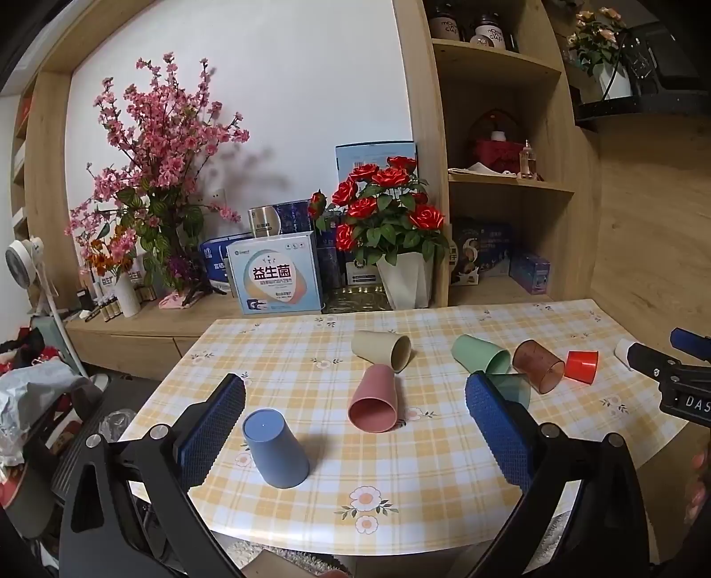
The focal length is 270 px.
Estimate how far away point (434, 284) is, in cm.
76.0
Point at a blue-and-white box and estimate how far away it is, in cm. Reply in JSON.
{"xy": [275, 271], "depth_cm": 79.8}
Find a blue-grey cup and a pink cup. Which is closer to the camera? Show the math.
Blue-grey cup: pixel (280, 458), depth ≈ 27.1 cm
Pink cup: pixel (381, 396), depth ≈ 36.1 cm
Depths: 27.1 < 36.1
Answer: blue-grey cup
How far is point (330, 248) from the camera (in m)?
0.901
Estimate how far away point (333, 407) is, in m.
0.435
